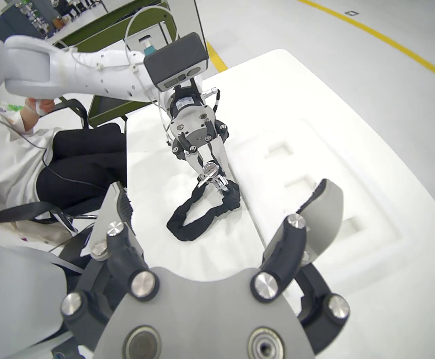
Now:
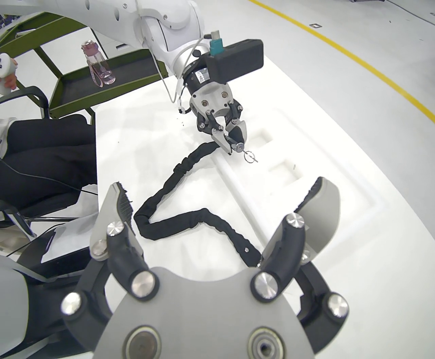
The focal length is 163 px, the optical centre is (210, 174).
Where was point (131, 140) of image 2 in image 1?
[156, 149]
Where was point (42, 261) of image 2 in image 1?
[81, 254]
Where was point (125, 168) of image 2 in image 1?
[150, 177]
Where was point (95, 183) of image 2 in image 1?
[126, 187]
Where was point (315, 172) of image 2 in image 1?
hidden
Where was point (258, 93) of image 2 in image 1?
[282, 99]
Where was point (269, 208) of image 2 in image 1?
hidden
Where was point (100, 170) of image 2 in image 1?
[130, 176]
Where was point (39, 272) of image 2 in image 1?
[78, 264]
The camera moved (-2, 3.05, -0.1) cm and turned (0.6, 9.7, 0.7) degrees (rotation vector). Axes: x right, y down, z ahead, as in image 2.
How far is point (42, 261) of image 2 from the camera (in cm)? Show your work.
In image 1: (81, 254)
Lens distortion: too large to triangulate
Depth by eye ≈ 55.2 cm
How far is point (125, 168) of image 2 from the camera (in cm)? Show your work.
In image 1: (150, 177)
Lens distortion: small
Without the rotation = (150, 177) rotated by (-0.6, -9.7, -0.7) degrees = (116, 180)
Parallax in y = 180 − 168 = 12 px
Pixels from centre = 180 − 174 = 6 px
Depth = (focal length × move down − pixels from centre × move ahead) ÷ parallax = (163 × 3.05 − 6 × (-0.1)) ÷ 12 = (497.15 − (-0.6)) ÷ 12 = 497.75 ÷ 12 = 41.5 cm
